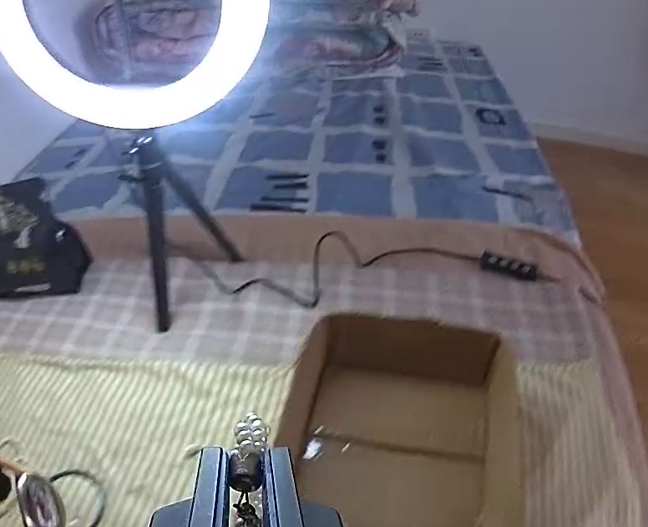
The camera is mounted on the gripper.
**In this image, is the point at 458,65 over 100 centimetres away from the camera?
Options: Yes | No**
Yes

**The point at 332,215 vs the point at 315,520, which is nearer the lens?
Options: the point at 332,215 | the point at 315,520**
the point at 315,520

**From where the camera stands, is the point at 444,61 or the point at 84,524 closer?
Options: the point at 444,61 | the point at 84,524**
the point at 84,524

**Where along the depth axis is the point at 201,245, counting from the camera?
Options: 39 centimetres | 63 centimetres | 166 centimetres | 102 centimetres**
63 centimetres

**depth from camera for the point at 556,505
Options: 16 centimetres | 35 centimetres**
35 centimetres

**What's the 3D distance the point at 556,505 to the point at 444,61?
Options: 75 centimetres | 121 centimetres**
121 centimetres

**Could you work out the distance between the point at 201,245 and the point at 458,65?
Options: 97 centimetres | 169 centimetres**
97 centimetres

